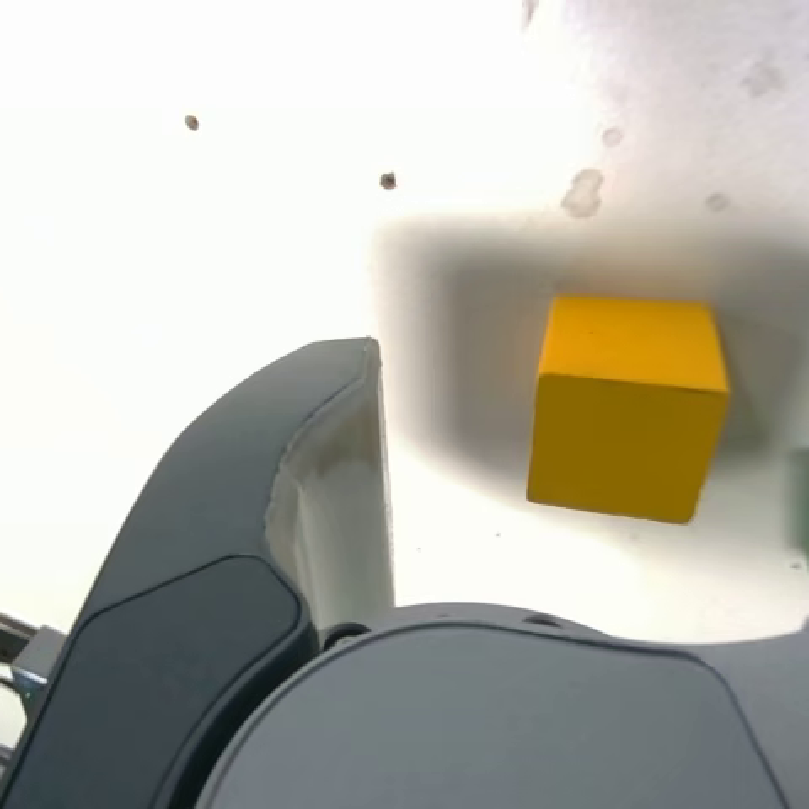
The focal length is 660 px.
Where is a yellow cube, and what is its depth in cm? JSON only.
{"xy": [634, 388], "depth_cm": 14.0}
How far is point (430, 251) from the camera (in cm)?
18.3
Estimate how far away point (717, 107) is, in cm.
14.2
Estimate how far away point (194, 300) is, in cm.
21.8
